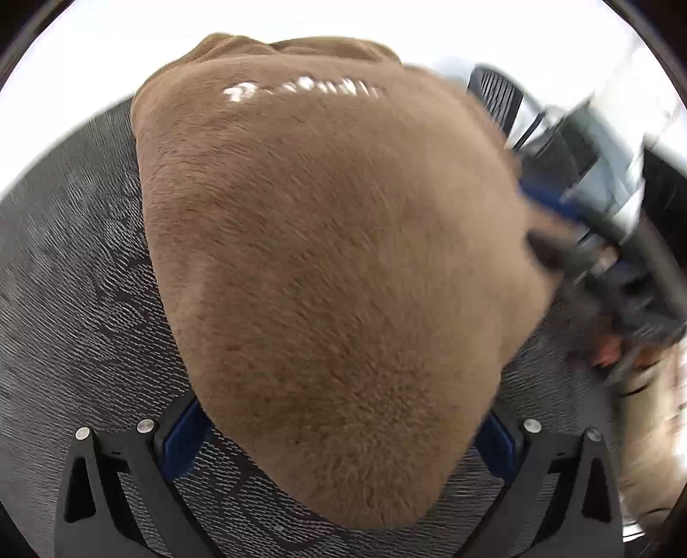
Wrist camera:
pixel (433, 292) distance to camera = 6 centimetres.
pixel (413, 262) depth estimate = 7 centimetres.
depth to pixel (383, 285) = 7 centimetres.
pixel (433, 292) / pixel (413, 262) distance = 1 centimetre.
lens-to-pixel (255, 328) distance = 6 centimetres.
